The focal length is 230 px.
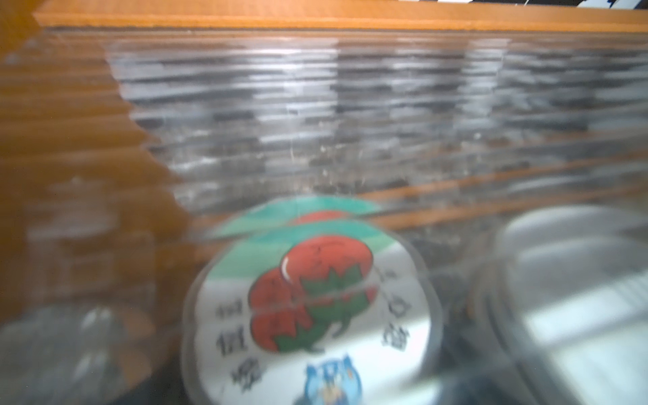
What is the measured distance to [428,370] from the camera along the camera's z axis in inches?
3.27

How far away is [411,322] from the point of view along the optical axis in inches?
4.62

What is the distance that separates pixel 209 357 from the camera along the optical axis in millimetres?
77

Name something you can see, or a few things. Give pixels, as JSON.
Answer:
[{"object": "strawberry-lidded jar", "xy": [312, 308]}]

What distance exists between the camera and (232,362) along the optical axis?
0.323 ft

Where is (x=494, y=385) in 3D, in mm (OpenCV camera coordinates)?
(85, 85, 109)

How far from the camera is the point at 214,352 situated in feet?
0.263

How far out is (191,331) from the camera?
0.365 ft

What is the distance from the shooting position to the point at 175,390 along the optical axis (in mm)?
60

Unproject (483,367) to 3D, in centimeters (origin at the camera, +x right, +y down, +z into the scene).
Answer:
(8.2, 8.0, 11.3)

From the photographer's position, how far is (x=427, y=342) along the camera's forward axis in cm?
8.0
